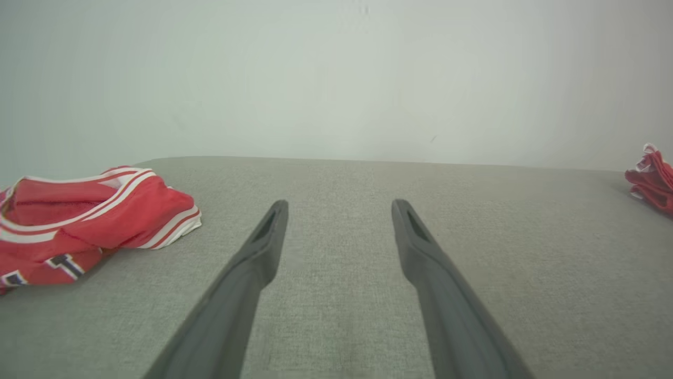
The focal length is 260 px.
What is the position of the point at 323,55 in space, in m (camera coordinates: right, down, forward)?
(-0.029, -0.296, 0.509)

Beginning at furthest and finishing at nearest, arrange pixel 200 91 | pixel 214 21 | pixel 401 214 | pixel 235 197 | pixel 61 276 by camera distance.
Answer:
pixel 200 91 → pixel 214 21 → pixel 235 197 → pixel 61 276 → pixel 401 214

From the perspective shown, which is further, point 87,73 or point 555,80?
point 555,80

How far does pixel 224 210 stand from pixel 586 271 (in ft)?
1.267

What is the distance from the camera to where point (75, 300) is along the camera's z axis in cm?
19.1

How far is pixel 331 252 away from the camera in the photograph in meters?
0.244

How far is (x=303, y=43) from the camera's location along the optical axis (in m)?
0.497

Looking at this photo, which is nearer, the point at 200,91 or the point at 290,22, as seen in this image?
the point at 290,22

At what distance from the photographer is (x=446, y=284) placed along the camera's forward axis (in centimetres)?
6.9

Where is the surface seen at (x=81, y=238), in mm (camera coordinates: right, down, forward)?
(-207, 31, 192)

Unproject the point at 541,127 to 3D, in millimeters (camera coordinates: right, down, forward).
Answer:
(498, -178, 600)

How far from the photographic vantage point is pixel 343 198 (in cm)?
32.4

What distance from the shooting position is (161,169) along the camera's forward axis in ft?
1.294

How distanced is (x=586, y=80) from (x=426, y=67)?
38.3 centimetres

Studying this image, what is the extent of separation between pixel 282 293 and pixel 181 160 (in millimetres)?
360

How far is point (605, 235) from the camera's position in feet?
0.939

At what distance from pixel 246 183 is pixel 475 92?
20.82 inches

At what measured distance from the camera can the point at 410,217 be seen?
9.5 cm

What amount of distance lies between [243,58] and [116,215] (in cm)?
42.3

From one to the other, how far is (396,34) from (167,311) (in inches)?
22.63

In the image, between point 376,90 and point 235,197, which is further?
point 376,90

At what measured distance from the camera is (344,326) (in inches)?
7.38

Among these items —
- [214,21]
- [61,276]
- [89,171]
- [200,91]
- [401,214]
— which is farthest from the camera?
[89,171]
